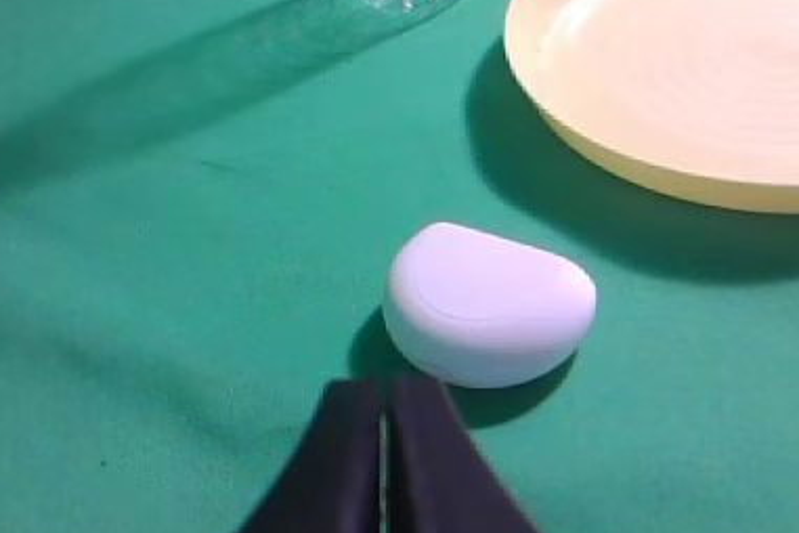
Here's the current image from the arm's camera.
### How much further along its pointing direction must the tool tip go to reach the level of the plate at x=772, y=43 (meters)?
About 0.261 meters along the axis.

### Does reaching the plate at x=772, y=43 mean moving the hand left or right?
The plate at x=772, y=43? right.

